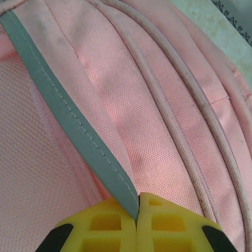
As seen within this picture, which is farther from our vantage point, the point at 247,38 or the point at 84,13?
the point at 247,38

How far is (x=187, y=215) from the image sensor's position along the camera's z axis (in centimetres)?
6.9

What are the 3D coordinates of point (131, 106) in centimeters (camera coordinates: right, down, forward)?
(0.3, -1.0, 10.8)

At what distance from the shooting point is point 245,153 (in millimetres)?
148

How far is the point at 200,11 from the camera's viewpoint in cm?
48.7

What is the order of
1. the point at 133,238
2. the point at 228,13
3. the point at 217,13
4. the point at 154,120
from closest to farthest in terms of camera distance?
the point at 133,238 → the point at 154,120 → the point at 217,13 → the point at 228,13

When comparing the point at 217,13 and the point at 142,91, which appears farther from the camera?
the point at 217,13

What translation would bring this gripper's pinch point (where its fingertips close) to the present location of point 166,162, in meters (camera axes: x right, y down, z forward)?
(0.016, -0.016, 0.013)

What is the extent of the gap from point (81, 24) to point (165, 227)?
0.106 metres

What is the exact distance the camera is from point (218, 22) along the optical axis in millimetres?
504

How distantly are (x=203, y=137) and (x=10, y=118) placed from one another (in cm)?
11.2

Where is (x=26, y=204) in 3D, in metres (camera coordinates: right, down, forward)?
(-0.055, 0.043, 0.115)

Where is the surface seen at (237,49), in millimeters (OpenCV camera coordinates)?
(284, -195, 509)

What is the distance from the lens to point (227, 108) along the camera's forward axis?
0.149 meters

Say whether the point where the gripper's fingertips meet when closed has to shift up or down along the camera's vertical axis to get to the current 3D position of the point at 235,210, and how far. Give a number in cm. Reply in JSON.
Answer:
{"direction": "down", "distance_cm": 1.9}

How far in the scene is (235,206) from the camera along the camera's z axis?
12.8 cm

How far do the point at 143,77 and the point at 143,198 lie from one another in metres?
0.064

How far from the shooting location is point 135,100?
0.110 meters

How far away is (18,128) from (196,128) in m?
0.102

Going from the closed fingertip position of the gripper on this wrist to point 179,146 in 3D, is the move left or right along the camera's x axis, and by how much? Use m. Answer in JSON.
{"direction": "right", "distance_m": 0.024}

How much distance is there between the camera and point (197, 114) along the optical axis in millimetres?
129

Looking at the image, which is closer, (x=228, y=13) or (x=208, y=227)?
(x=208, y=227)

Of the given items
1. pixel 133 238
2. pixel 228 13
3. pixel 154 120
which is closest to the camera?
pixel 133 238

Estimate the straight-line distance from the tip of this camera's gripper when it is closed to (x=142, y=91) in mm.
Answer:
57

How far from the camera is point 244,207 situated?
0.128 m

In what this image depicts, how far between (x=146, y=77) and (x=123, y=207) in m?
0.070
